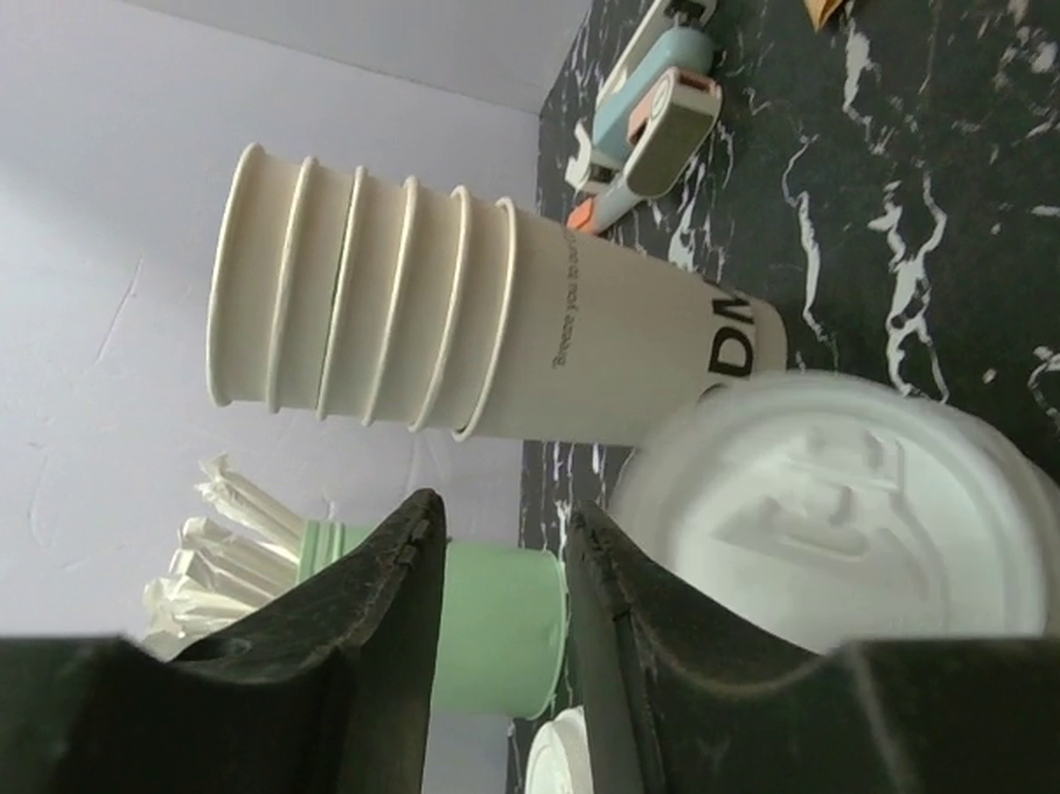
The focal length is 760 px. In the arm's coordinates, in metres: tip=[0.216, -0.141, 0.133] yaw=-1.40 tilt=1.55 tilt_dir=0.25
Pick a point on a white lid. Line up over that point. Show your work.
White lid: pixel (815, 495)
Spot straight below the gripper: (877, 573)
Gap right in the image ≈ 0.001 m
Gap up in the image ≈ 0.017 m
Image right, in the arm's axes = (cos(yaw), sin(yaw)) = (cos(-1.40), sin(-1.40)) = (0.170, -0.985)
Image up, in the arm's axes = (-sin(yaw), cos(yaw)) = (0.985, 0.170)
Move = gap right × image right + gap up × image up = 0.001 × (0.170, -0.985) + 0.017 × (0.985, 0.170) = (0.017, 0.002) m
New position = tip + move = (0.216, -0.141) + (0.017, 0.002) = (0.233, -0.139) m
Length of the move = √(0.017² + 0.002²) = 0.017 m
Lined up before the move (within 0.02 m)? 0.017 < 0.02, so yes
